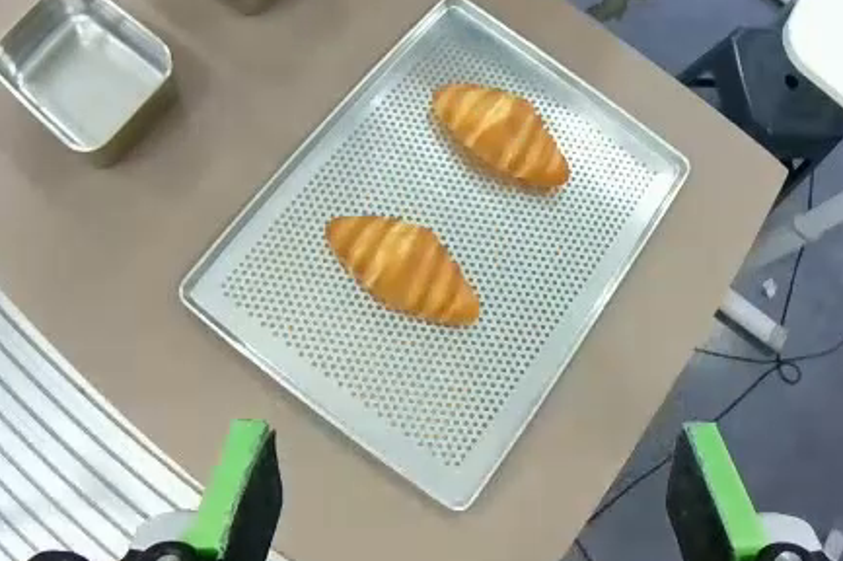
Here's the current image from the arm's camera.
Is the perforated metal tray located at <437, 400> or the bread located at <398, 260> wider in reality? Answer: perforated metal tray
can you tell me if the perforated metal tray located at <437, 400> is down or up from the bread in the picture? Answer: down
